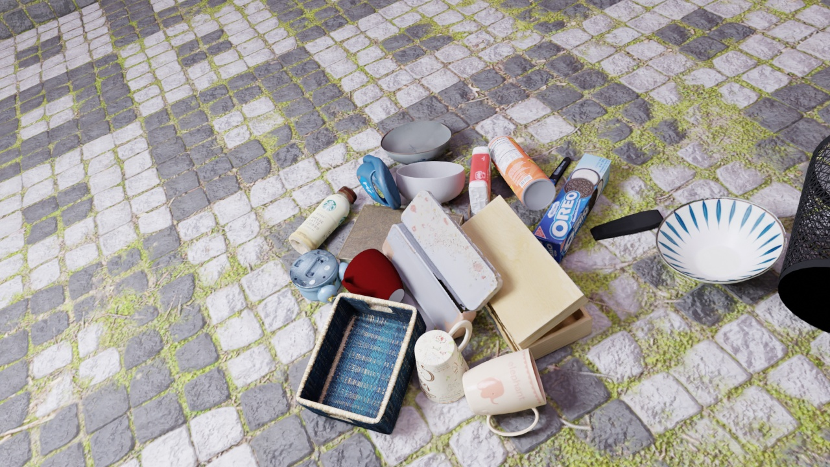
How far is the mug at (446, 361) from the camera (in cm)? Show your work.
Opposite edges: (458, 321), (451, 402)
Real span parallel to the image plane ~ 12.3 cm
Span in the image = sqrt((458 - 451)**2 + (402 - 321)**2) = 81 px
Focal length ~ 600 px
Distance = focal length * real span / span in the image = 600 * 12.3 / 81 = 91.1 cm
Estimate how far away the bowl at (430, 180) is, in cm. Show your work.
Opposite edges: (395, 179), (464, 183)
Real span parallel to the image plane ~ 13.6 cm
Span in the image = sqrt((464 - 395)**2 + (183 - 179)**2) = 69 px
Distance = focal length * real span / span in the image = 600 * 13.6 / 69 = 118.3 cm
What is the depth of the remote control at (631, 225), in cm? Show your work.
Opposite edges: (591, 234), (663, 217)
Real span parallel to the image plane ~ 13.0 cm
Span in the image = sqrt((663 - 591)**2 + (234 - 217)**2) = 74 px
Distance = focal length * real span / span in the image = 600 * 13.0 / 74 = 105.4 cm
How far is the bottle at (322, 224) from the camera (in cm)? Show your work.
Opposite edges: (352, 190), (296, 250)
Real span parallel to the image plane ~ 16.4 cm
Span in the image = sqrt((352 - 296)**2 + (250 - 190)**2) = 82 px
Distance = focal length * real span / span in the image = 600 * 16.4 / 82 = 120.0 cm
